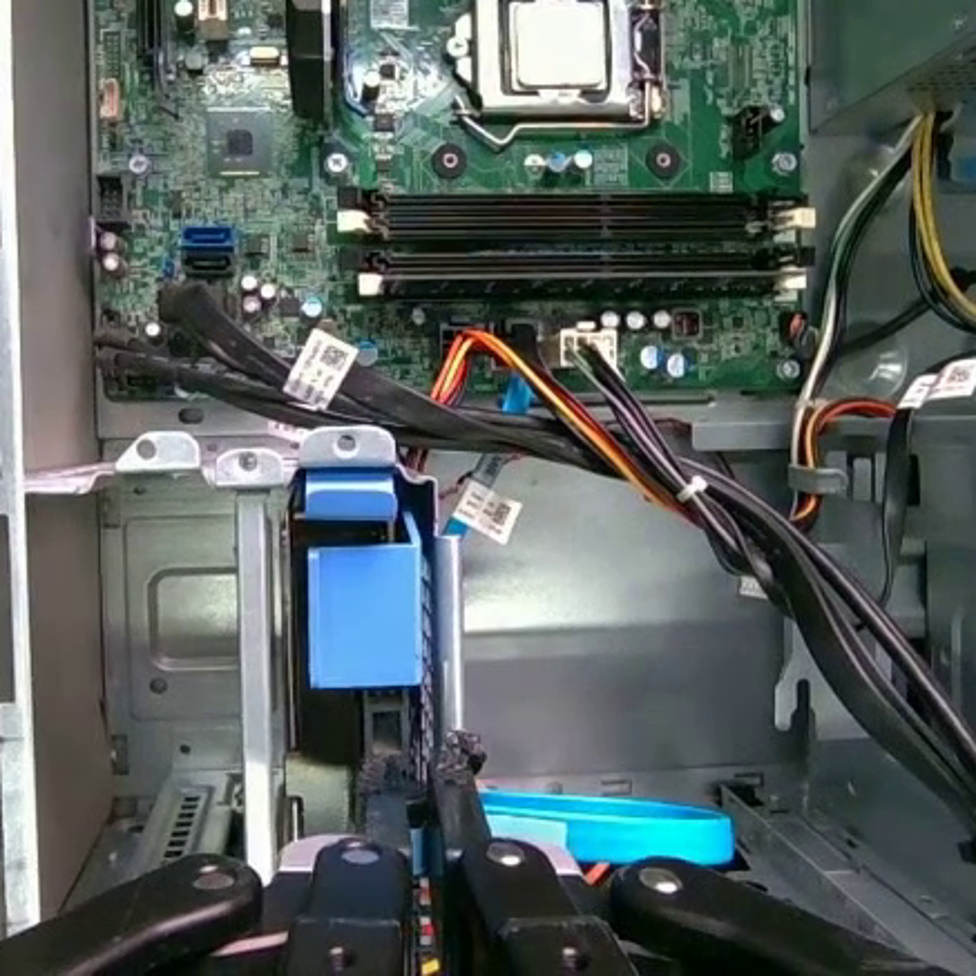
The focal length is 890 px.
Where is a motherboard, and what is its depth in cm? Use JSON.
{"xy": [407, 126], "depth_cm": 30.0}
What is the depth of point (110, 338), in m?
0.27
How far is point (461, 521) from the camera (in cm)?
26.5
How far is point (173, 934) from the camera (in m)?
0.10
